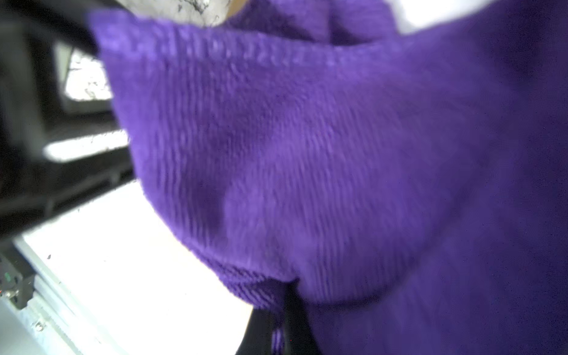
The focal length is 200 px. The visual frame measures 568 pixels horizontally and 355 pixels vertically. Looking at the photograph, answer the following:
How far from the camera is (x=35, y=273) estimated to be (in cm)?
20.8

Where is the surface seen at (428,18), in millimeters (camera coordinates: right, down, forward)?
(40, -41, 57)

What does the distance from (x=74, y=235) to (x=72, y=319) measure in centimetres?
10.0

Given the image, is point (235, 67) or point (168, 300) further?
point (168, 300)

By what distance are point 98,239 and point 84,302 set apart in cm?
7.9

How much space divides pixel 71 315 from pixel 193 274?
0.596ft

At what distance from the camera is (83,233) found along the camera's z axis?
0.17 m

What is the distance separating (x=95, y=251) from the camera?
0.549 ft

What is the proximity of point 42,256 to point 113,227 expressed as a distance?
0.13 metres

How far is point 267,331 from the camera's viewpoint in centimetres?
6.5

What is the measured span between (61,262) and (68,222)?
0.163ft

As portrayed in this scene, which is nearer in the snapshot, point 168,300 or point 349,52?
point 349,52

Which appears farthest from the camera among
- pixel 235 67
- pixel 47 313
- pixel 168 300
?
pixel 47 313

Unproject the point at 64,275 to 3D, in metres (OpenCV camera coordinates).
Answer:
(-0.211, 0.088, 0.191)

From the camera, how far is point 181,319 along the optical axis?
0.15 metres

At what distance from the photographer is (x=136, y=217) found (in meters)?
0.14

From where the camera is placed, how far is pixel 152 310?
0.16 m

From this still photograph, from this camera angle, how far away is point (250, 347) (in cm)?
5.8

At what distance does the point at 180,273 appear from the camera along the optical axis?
0.14m

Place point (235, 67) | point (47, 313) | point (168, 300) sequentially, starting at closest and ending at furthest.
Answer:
1. point (235, 67)
2. point (168, 300)
3. point (47, 313)

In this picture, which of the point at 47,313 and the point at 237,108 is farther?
the point at 47,313

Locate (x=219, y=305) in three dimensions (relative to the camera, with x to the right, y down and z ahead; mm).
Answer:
(-43, 80, 137)

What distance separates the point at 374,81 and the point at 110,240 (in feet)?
0.67
